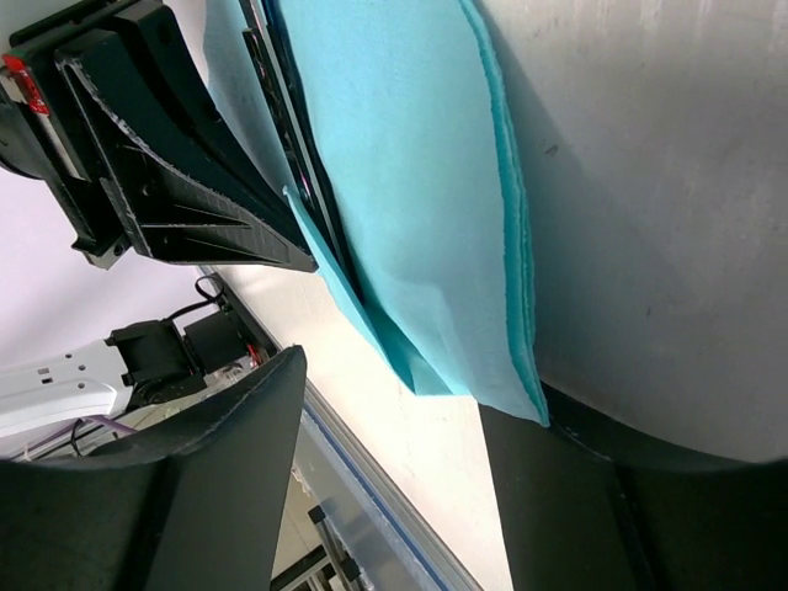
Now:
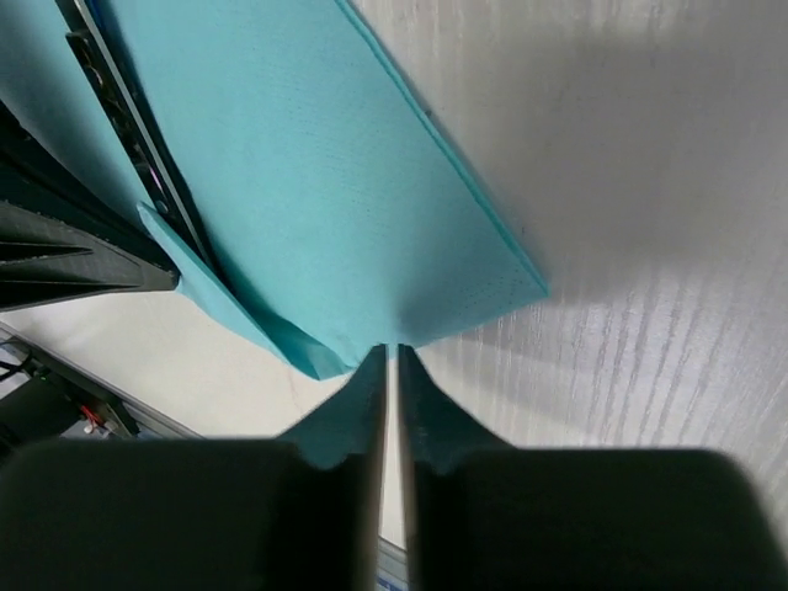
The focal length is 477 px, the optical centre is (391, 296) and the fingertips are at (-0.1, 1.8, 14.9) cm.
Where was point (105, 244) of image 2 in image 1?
[260, 223]
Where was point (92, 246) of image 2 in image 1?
[251, 223]
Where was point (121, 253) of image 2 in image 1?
[273, 232]
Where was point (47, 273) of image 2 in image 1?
[216, 238]
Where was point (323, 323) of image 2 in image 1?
[426, 337]
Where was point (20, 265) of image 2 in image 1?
[197, 228]
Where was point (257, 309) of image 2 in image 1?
[375, 306]
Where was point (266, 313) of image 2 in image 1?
[381, 312]
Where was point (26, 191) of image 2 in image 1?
[206, 168]
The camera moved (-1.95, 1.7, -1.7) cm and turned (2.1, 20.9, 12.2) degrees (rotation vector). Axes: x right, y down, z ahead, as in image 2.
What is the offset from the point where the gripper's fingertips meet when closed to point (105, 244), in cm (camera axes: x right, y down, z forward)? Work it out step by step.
In image 1: (260, 223)
Lens distortion: small
With the camera's turn undone = (260, 223) rotated by (-2.1, -20.9, -12.2) degrees = (29, 284)
Disparity in x = 29 - 105 = -76 px
Pixels from centre = 29 - 391 = -362 px
Depth = (focal length * move right - pixels from centre * move ahead) / disparity = (477 * (-1.95) - (-362) * (-1.7)) / (-76) = (-930.15 - 615.4) / (-76) = -1545.55 / (-76) = 20.3 cm
Right of the camera = (x - centre x) * depth / focal length = (105 - 391) * 20.3 / 477 = -12.2 cm
Down from the camera = (y - centre y) * depth / focal length = (244 - 296) * 20.3 / 477 = -2.2 cm
From the fingertips = (right, down, depth) - fingertips = (-12.2, -2.2, 20.3) - (-0.1, 1.8, 14.9) = (-12.1, -4.0, 5.4) cm
Is that point where the fingertips would close? no
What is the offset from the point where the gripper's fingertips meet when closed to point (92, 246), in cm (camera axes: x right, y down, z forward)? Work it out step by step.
In image 1: (251, 223)
Lens distortion: small
With the camera's turn undone = (251, 223) rotated by (-2.1, -20.9, -12.2) degrees = (16, 286)
Disparity in x = 16 - 92 = -76 px
Pixels from centre = 16 - 391 = -375 px
Depth = (focal length * move right - pixels from centre * move ahead) / disparity = (477 * (-1.95) - (-375) * (-1.7)) / (-76) = (-930.15 - 637.5) / (-76) = -1567.65 / (-76) = 20.6 cm
Right of the camera = (x - centre x) * depth / focal length = (92 - 391) * 20.6 / 477 = -12.9 cm
Down from the camera = (y - centre y) * depth / focal length = (246 - 296) * 20.6 / 477 = -2.2 cm
From the fingertips = (right, down, depth) - fingertips = (-12.9, -2.2, 20.6) - (-0.1, 1.8, 14.9) = (-12.8, -4.0, 5.7) cm
Is that point where the fingertips would close? no
